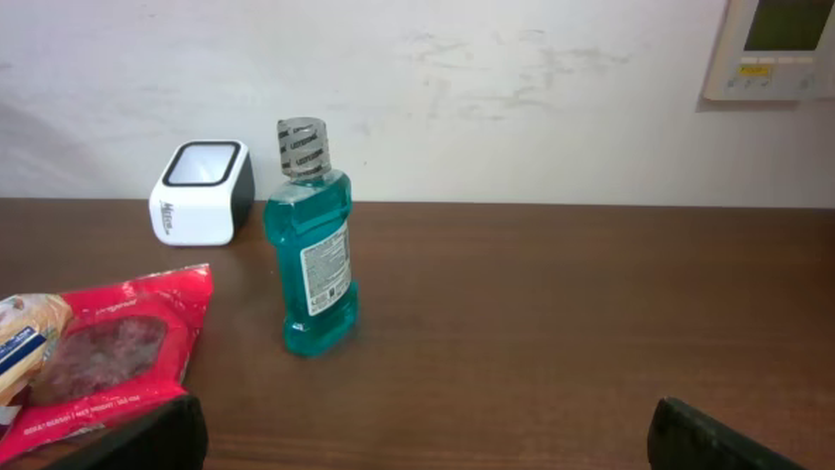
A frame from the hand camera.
The blue bottle: nearer than 450 mm to the end effector's fingertips? (Y/N)
Answer:
Y
